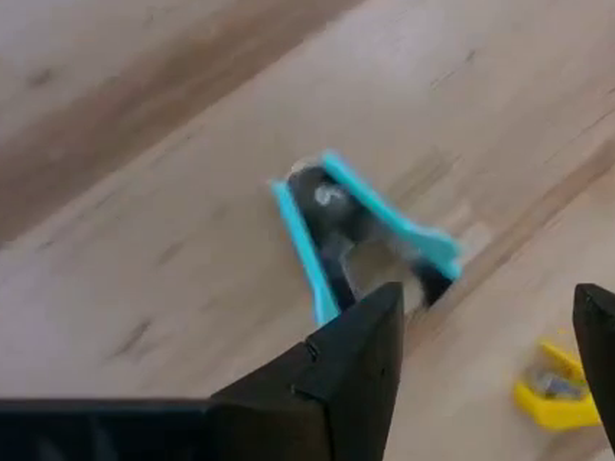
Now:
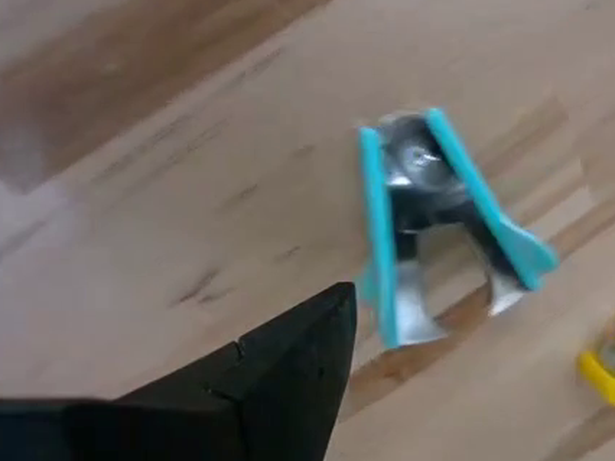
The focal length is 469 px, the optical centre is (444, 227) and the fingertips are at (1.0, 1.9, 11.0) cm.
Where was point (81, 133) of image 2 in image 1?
[30, 209]
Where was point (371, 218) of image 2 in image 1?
[297, 248]
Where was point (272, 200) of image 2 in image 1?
[197, 253]
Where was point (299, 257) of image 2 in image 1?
[227, 303]
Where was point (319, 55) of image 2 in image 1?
[230, 130]
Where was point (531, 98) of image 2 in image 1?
[415, 151]
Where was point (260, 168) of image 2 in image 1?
[185, 226]
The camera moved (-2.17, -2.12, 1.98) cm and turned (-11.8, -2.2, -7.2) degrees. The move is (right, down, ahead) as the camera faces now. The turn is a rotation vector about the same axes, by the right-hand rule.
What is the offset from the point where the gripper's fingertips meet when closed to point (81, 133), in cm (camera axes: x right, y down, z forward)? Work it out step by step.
Same point in image 1: (30, 209)
Lens distortion: small
Corrected for the turn = (30, 209) rotated by (11.8, 2.2, 7.2) degrees = (57, 61)
Shift in y = 61 - 133 = -72 px
Pixels from centre = 61 - 227 = -166 px
Depth = (focal length * move down - pixels from centre * move ahead) / shift = (469 * (-2.12) - (-166) * 1.98) / (-72) = (-994.28 - (-328.68)) / (-72) = -665.6 / (-72) = 9.2 cm
Right of the camera ~ -7.3 cm
Down from the camera ~ -1.9 cm
Offset = (right, down, depth) - fingertips = (-7.3, -1.9, 9.2) - (1.0, 1.9, 11.0) = (-8.3, -3.8, -1.8) cm
If I closed now, would that point be between the fingertips? no
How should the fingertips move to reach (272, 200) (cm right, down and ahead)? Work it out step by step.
Same point in image 1: (197, 253)
Lens distortion: small
Corrected for the turn = (197, 253) rotated by (11.8, 2.2, 7.2) degrees = (220, 126)
Shift in y = 126 - 200 = -74 px
Pixels from centre = 126 - 227 = -101 px
Depth = (focal length * move down - pixels from centre * move ahead) / shift = (469 * (-2.12) - (-101) * 1.98) / (-74) = (-994.28 - (-199.98)) / (-74) = -794.3 / (-74) = 10.7 cm
Right of the camera = (x - centre x) * depth / focal length = (272 - 444) * 10.7 / 469 = -3.9 cm
Down from the camera = (y - centre y) * depth / focal length = (200 - 227) * 10.7 / 469 = -0.6 cm
Offset = (right, down, depth) - fingertips = (-3.9, -0.6, 10.7) - (1.0, 1.9, 11.0) = (-4.9, -2.5, -0.3) cm
If I closed now, would that point be between the fingertips? no
